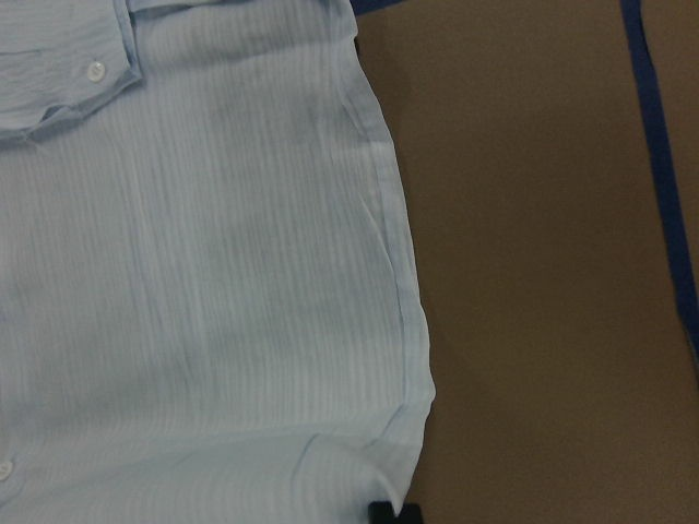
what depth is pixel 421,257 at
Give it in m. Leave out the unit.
0.275
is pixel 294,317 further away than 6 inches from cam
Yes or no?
yes
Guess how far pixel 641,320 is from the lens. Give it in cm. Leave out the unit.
25.1
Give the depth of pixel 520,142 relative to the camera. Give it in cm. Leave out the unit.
26.2
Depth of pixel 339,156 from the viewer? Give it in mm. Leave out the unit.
281
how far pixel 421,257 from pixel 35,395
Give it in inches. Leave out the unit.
10.7
